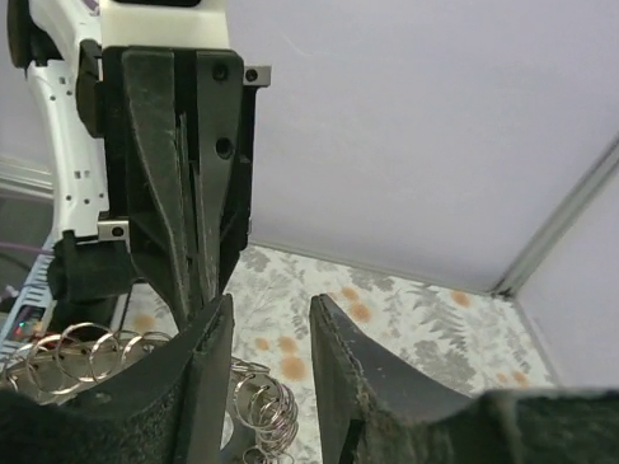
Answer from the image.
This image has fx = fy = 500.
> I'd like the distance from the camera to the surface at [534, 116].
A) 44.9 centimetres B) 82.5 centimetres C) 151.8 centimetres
B) 82.5 centimetres
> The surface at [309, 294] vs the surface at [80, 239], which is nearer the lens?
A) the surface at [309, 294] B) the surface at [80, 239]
B) the surface at [80, 239]
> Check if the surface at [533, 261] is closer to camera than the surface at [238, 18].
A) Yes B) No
B) No
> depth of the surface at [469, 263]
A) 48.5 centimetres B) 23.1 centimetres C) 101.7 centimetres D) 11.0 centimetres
C) 101.7 centimetres
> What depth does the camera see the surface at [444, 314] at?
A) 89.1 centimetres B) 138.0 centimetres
A) 89.1 centimetres
